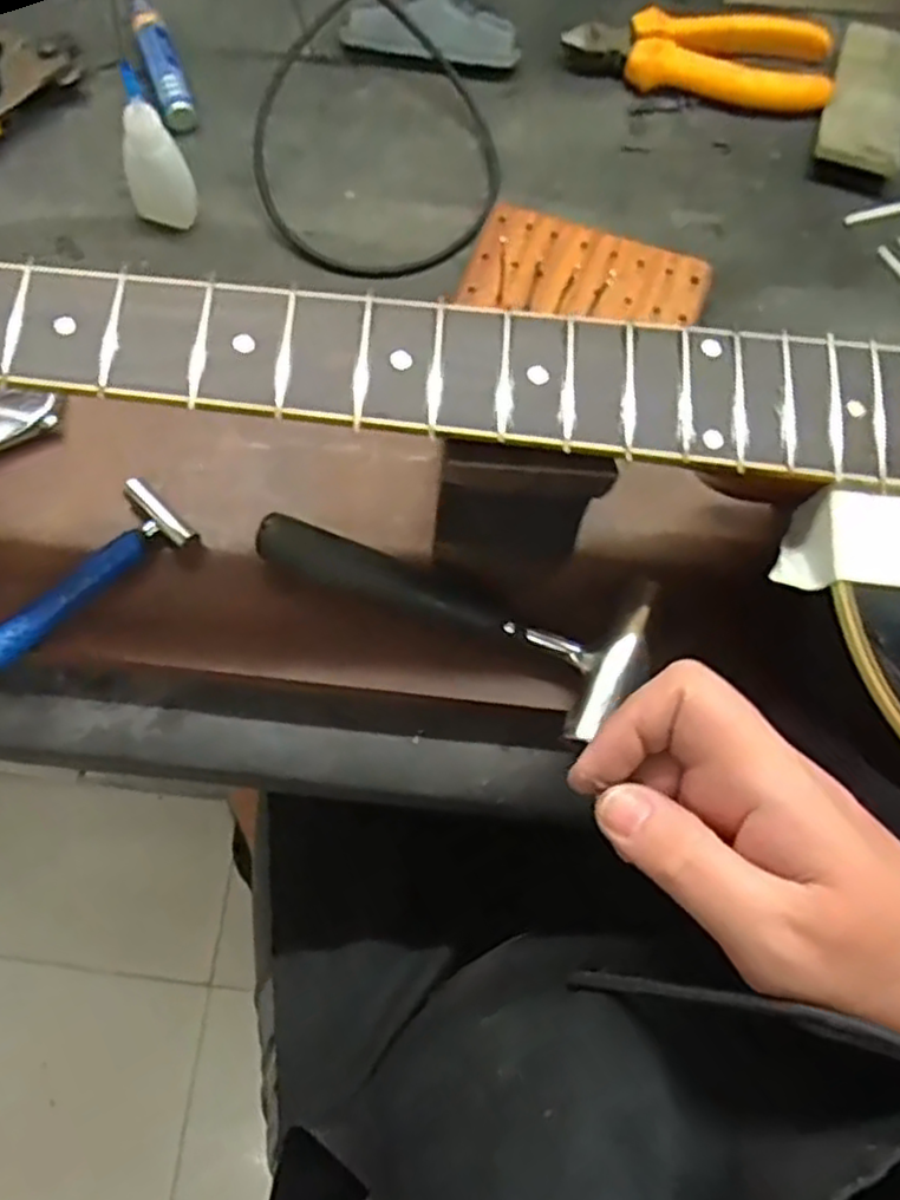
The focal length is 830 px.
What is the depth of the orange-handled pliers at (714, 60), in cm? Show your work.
Opposite edges: (561, 42), (833, 77)
Actual size across the view ~ 16.3 cm
Apparent size = sqrt((833 - 561)**2 + (77 - 42)**2) = 274 px
Depth = focal length * actual size / apparent size = 830 * 16.3 / 274 = 49.4 cm
